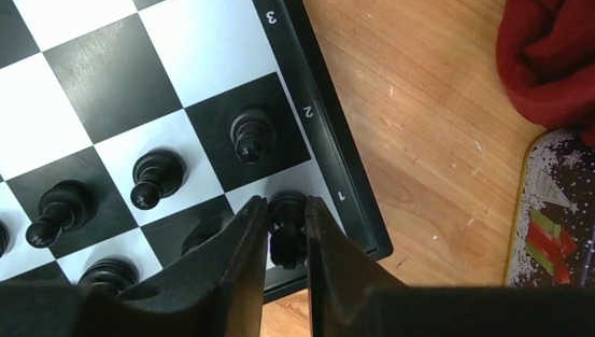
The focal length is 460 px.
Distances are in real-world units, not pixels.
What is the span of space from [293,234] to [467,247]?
0.269 ft

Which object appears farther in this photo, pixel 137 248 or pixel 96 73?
pixel 137 248

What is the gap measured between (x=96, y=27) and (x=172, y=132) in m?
0.038

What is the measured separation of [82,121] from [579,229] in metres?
0.161

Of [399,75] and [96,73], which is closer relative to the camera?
[96,73]

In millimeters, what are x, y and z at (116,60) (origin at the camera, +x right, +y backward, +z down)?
(-55, -139, -33)

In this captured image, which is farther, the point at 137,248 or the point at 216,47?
the point at 137,248

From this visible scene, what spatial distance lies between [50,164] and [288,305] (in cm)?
10.5

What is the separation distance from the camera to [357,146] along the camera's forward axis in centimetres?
17.1

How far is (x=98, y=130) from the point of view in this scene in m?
0.146

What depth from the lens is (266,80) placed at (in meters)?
0.144

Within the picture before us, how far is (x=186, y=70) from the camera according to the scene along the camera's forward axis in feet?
0.464

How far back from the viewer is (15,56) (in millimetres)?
137

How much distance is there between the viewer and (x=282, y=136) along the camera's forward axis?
0.151 meters

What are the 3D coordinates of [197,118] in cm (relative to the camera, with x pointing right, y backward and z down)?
(-3.2, -14.7, -1.6)

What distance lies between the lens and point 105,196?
15.4 centimetres

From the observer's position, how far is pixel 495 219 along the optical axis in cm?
18.5

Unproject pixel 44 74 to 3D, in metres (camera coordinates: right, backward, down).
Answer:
(-0.076, -0.139, -0.028)

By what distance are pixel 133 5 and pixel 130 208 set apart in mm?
65

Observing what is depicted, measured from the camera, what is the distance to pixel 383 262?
0.189m
